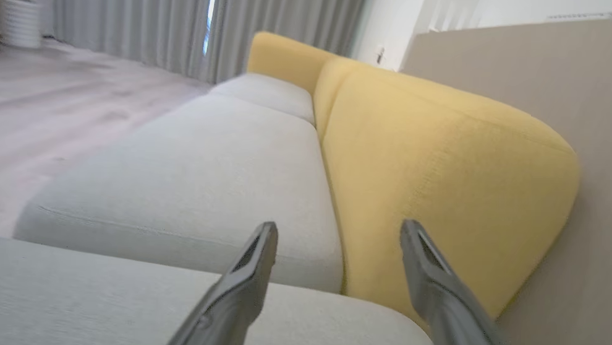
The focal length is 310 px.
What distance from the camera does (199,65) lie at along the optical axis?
3482mm

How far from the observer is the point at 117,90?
2330mm

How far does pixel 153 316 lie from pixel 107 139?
151.5 cm

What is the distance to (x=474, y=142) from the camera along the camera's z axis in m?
0.43

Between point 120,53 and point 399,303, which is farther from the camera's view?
point 120,53

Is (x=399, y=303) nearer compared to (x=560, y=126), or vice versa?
(x=399, y=303)

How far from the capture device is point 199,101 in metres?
1.26

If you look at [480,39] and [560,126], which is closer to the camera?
[560,126]

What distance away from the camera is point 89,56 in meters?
3.07

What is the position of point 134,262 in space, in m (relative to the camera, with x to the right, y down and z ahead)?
(-0.226, 0.119, 0.409)

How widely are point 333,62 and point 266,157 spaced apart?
1473mm

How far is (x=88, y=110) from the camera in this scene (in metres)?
1.82

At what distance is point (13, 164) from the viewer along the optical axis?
116.7cm

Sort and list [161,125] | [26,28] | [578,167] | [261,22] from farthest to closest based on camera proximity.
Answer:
1. [261,22]
2. [26,28]
3. [161,125]
4. [578,167]

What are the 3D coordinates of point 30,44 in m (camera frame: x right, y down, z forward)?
(-2.243, -1.041, 2.697)

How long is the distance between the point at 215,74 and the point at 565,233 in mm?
3539

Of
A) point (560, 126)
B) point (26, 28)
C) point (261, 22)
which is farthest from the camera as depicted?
point (261, 22)

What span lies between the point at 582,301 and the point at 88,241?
0.80 m

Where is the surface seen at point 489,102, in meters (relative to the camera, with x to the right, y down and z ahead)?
(0.305, -0.117, 0.492)

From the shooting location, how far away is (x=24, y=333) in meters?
0.26

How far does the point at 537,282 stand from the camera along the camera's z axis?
20.09 inches

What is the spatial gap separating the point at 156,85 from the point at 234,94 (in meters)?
1.55

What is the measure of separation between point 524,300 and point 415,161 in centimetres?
36.2
